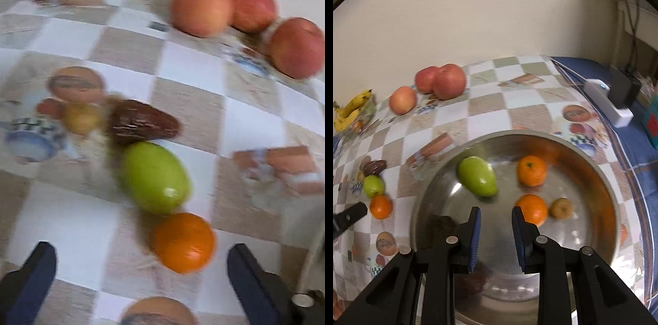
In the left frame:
true width of the green fruit at (154, 178) (centimeters): 4.0
the green fruit at (154, 178) depth from viewpoint (centimeters): 16.2
the orange at (183, 241) ↔ the date at (142, 123) distance (centimeters): 8.4
depth reading for the date at (142, 123) (centimeters): 18.3
